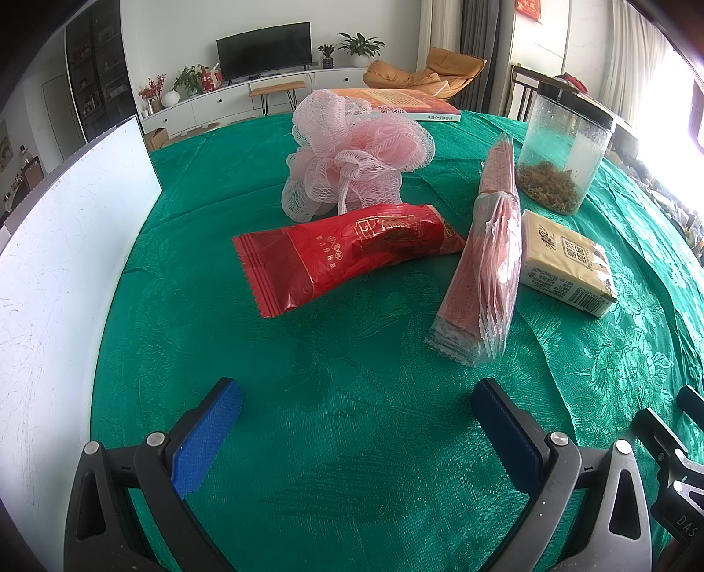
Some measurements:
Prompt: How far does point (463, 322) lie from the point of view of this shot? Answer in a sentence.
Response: The depth is 10.2 cm.

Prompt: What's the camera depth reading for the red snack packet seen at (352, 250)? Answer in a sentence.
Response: It's 10.8 cm away.

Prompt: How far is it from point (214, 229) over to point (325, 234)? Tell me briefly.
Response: Looks like 12.1 cm.

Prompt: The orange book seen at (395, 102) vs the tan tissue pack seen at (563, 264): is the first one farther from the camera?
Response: Yep.

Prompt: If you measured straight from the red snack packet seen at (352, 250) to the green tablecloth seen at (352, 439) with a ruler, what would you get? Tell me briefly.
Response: About 7.7 cm.

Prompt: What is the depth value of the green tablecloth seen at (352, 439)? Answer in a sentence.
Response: The green tablecloth seen at (352, 439) sits about 10.0 cm away.

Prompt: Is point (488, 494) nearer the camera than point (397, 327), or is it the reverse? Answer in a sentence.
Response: The nearer one is point (488, 494).

